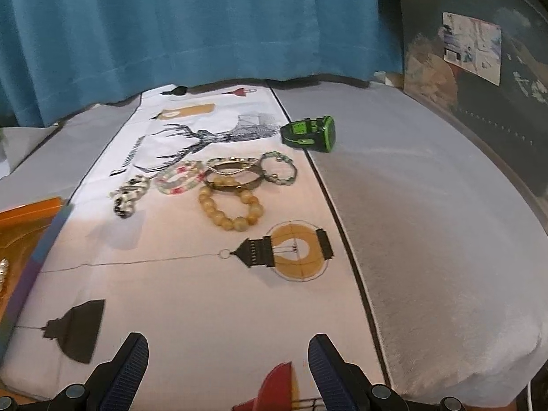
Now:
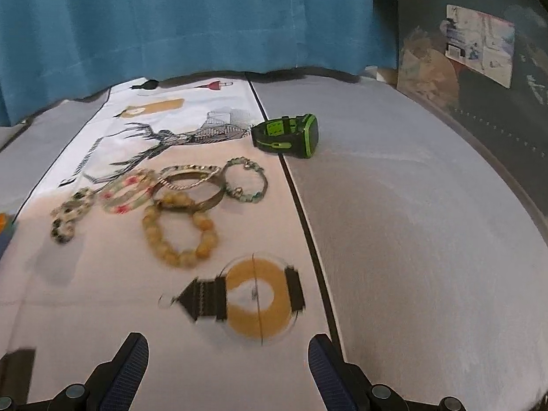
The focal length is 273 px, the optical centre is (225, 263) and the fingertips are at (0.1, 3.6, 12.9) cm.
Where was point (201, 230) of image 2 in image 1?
[249, 204]
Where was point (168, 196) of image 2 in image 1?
[218, 179]
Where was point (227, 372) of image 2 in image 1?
[278, 302]
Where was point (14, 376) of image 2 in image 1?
[81, 326]
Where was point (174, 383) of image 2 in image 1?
[236, 312]
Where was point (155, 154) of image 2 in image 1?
[198, 149]
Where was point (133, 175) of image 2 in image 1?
[182, 165]
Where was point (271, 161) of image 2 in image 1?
[297, 155]
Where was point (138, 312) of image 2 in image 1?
[201, 263]
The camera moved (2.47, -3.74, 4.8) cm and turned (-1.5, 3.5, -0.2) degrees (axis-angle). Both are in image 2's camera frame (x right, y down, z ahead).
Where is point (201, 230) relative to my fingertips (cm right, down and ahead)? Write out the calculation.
Same point in image 1: (249, 204)
Lens distortion: small
Without the rotation = (249, 204) rotated by (1.5, -3.5, 0.2) degrees = (233, 197)
Parallax in y = 197 - 230 = -33 px
Pixels from centre = 197 - 263 = -66 px
Depth = (focal length * move down - pixels from centre * move ahead) / parallax = (273 * (-3.74) - (-66) * 4.8) / (-33) = (-1021.02 - (-316.8)) / (-33) = -704.22 / (-33) = 21.3 cm
Right of the camera = (x - centre x) * depth / focal length = (201 - 225) * 21.3 / 273 = -1.9 cm
Down from the camera = (y - centre y) * depth / focal length = (230 - 263) * 21.3 / 273 = -2.6 cm
Offset = (right, down, depth) - fingertips = (-1.9, -2.6, 21.3) - (0.1, 3.6, 12.9) = (-2.0, -6.2, 8.4) cm
Between the fingers? no
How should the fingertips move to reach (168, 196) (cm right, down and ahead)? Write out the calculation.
Same point in image 1: (218, 179)
Lens distortion: too large to triangulate
Estimated depth: about 22.7 cm
Right of the camera: about -5.0 cm
Down from the camera: about -5.8 cm
Offset = (right, down, depth) - fingertips = (-5.0, -5.8, 22.7) - (0.1, 3.6, 12.9) = (-5.1, -9.4, 9.8) cm
Between the fingers? no
